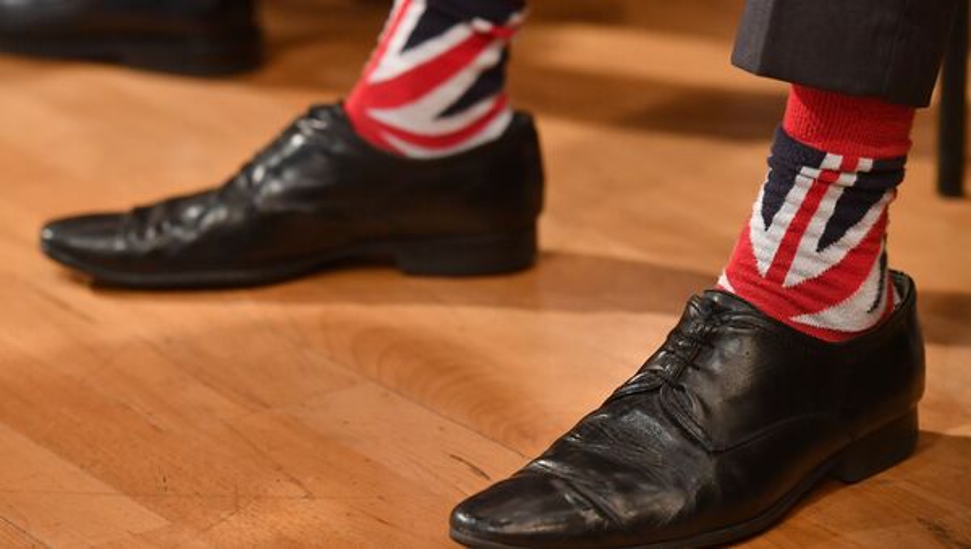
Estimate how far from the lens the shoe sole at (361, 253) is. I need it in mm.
1432 millimetres

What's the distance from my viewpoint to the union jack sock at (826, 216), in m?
1.15 metres

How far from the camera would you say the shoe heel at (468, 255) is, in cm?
142 centimetres

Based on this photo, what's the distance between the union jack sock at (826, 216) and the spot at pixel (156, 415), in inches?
14 inches

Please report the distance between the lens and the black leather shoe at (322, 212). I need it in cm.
140 centimetres

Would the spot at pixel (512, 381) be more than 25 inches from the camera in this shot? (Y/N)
Y

